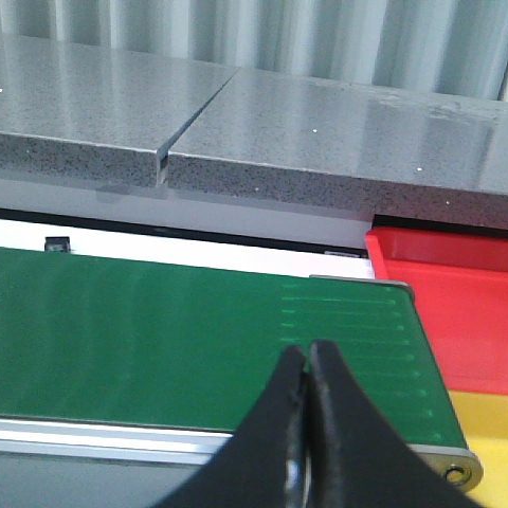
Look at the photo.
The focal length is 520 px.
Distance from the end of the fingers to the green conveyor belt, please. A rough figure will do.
around 0.22 m
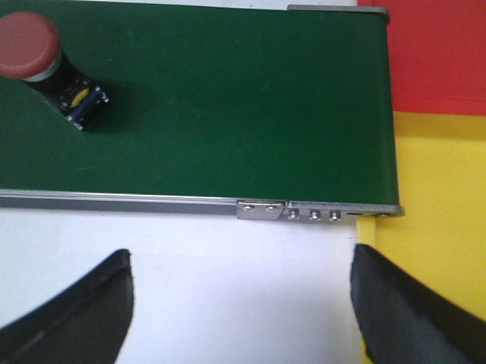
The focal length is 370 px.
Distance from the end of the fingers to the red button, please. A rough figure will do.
around 0.17 m
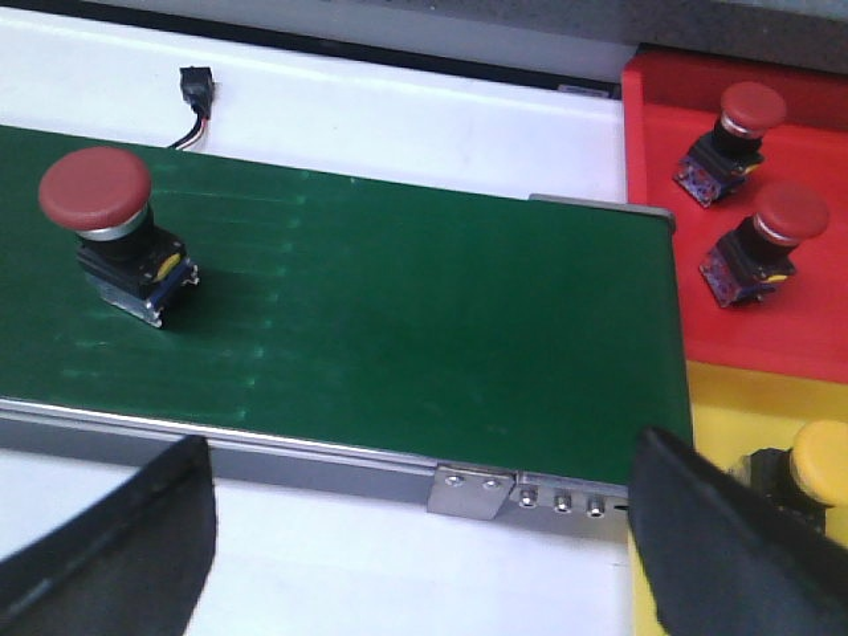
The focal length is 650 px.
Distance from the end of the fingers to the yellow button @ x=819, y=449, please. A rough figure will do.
around 0.23 m
